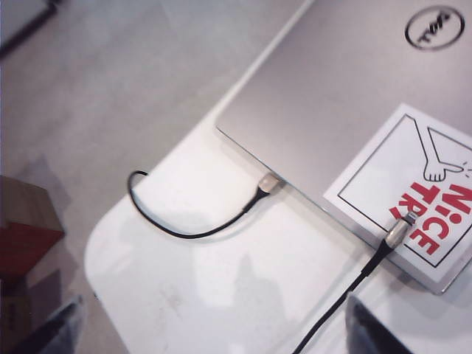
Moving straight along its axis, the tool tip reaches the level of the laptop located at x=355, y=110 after 19.2 cm.
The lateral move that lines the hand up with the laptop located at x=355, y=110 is 9.6 cm right.
